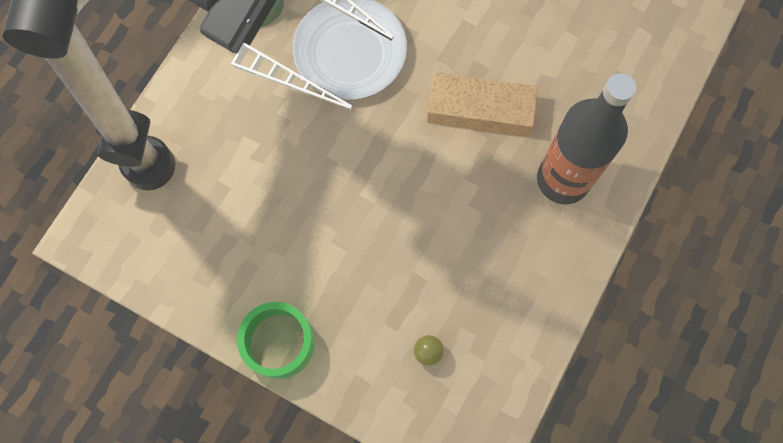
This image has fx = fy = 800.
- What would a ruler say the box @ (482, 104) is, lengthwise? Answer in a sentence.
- My estimate is 0.144 meters.
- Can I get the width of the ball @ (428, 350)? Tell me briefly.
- Around 0.038 meters across.
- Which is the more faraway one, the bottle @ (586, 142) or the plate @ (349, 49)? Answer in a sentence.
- The plate is the more distant one.
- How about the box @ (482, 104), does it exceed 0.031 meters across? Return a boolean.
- true
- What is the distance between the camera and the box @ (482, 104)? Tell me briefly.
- Approximately 1.111 meters.
